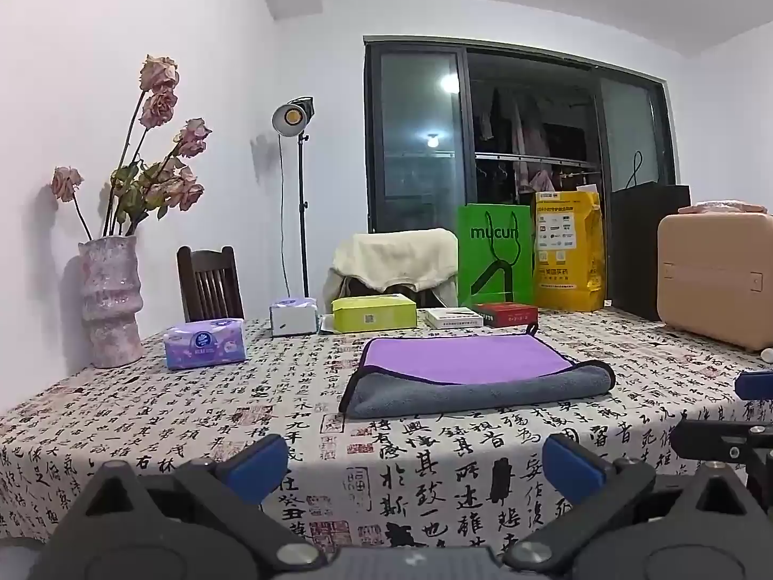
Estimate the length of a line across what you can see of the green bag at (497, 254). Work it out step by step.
Real span: about 18.7 cm
Endpoints: (459, 255), (533, 254)
Apparent span = sqrt((533 - 459)^2 + (255 - 254)^2) = 74 px
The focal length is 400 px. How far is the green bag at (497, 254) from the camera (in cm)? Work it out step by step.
Distance = focal length * real span / apparent span = 400 * 18.7 / 74 = 101.1 cm
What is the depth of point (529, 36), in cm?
212.3
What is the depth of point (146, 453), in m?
0.30
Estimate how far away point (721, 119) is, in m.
2.35
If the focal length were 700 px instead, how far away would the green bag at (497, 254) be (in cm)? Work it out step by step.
Distance = focal length * real span / apparent span = 700 * 18.7 / 74 = 176.9 cm
